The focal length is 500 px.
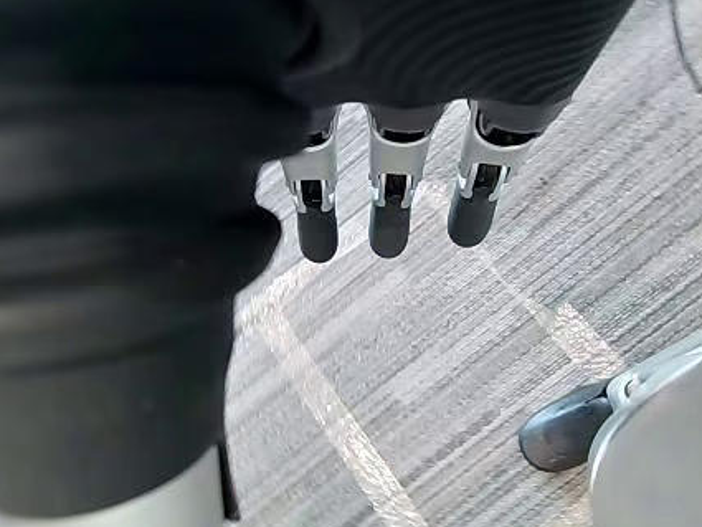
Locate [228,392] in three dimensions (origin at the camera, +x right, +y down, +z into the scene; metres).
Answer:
(-0.156, 0.166, 0.638)

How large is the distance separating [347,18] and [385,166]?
9.6 centimetres

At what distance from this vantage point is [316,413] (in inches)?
23.69

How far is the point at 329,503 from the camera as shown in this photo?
0.58 meters

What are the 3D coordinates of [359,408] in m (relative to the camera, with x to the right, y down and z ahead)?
(0.010, 0.173, 0.589)

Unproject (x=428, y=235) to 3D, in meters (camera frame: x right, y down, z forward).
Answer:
(0.094, -0.033, 0.607)

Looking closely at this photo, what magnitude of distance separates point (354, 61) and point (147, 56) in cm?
3.4

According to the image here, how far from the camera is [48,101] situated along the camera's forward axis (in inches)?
1.64

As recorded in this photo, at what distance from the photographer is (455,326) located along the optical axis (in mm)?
579

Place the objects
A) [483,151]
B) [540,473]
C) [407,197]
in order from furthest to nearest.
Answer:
[540,473] → [407,197] → [483,151]

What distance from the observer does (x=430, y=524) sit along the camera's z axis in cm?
54.4

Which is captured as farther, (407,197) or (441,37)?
(407,197)

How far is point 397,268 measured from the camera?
0.61m

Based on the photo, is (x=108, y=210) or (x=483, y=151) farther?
(x=483, y=151)

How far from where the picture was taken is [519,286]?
0.57m

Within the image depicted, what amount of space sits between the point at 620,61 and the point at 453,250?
0.29 meters

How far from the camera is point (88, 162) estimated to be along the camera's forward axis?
4.5 centimetres

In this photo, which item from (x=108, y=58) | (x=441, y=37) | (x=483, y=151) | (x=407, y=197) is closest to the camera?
(x=108, y=58)

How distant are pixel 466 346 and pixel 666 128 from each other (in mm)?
330

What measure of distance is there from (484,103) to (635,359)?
0.52 metres

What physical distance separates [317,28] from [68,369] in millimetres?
45

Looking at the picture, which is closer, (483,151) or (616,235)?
(483,151)

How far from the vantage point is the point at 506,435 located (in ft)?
1.78
